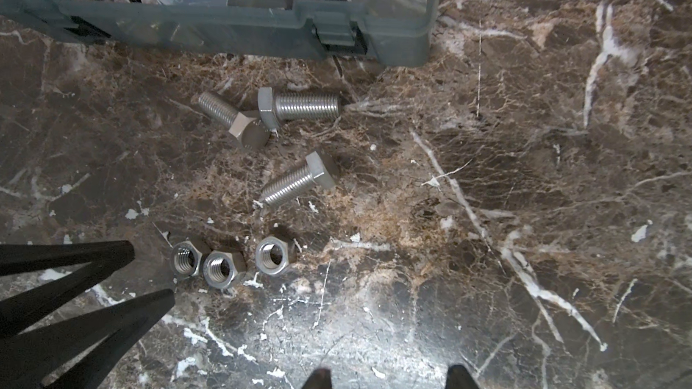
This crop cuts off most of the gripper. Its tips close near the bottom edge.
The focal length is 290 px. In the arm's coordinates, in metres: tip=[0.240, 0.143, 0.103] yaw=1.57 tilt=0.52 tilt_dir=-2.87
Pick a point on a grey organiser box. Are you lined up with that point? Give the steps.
Grey organiser box: at (72, 16)
Going straight down, the gripper lands at: (411, 307)
Offset right in the picture ≈ -0.213 m
Offset up in the picture ≈ 0.173 m
Picture right, in the arm's axes = (cos(yaw), sin(yaw)) = (cos(1.57), sin(1.57)) = (0.001, 1.000)
Picture up, in the arm's axes = (-sin(yaw), cos(yaw)) = (-1.000, 0.001)
Move = offset right × picture right + offset up × picture up = -0.213 × (0.001, 1.000) + 0.173 × (-1.000, 0.001) = (-0.173, -0.213) m
Target = tip + move = (0.240, 0.143) + (-0.173, -0.213) = (0.067, -0.070) m
Length of the move = √((-0.173)² + (-0.213)²) = 0.274 m
Lined up (within 0.02 m)? 0.274 ≥ 0.02, so no
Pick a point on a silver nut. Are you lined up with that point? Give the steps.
Silver nut: at (187, 254)
Going straight down, the gripper lands at: (411, 307)
Offset right in the picture ≈ -0.162 m
Offset up in the picture ≈ 0.030 m
Picture right, in the arm's axes = (cos(yaw), sin(yaw)) = (cos(1.57), sin(1.57)) = (0.001, 1.000)
Picture up, in the arm's axes = (-sin(yaw), cos(yaw)) = (-1.000, 0.001)
Move = offset right × picture right + offset up × picture up = -0.162 × (0.001, 1.000) + 0.030 × (-1.000, 0.001) = (-0.030, -0.162) m
Target = tip + move = (0.240, 0.143) + (-0.030, -0.162) = (0.210, -0.019) m
Length of the move = √((-0.030)² + (-0.162)²) = 0.165 m
Lined up (within 0.02 m)? 0.165 ≥ 0.02, so no
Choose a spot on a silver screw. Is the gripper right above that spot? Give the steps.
Silver screw: at (244, 125)
Going straight down, the gripper lands at: (411, 307)
Offset right in the picture ≈ -0.104 m
Offset up in the picture ≈ 0.109 m
Picture right, in the arm's axes = (cos(yaw), sin(yaw)) = (cos(1.57), sin(1.57)) = (0.001, 1.000)
Picture up, in the arm's axes = (-sin(yaw), cos(yaw)) = (-1.000, 0.001)
Move = offset right × picture right + offset up × picture up = -0.104 × (0.001, 1.000) + 0.109 × (-1.000, 0.001) = (-0.109, -0.104) m
Target = tip + move = (0.240, 0.143) + (-0.109, -0.104) = (0.131, 0.039) m
Length of the move = √((-0.109)² + (-0.104)²) = 0.151 m
Lined up (within 0.02 m)? 0.151 ≥ 0.02, so no
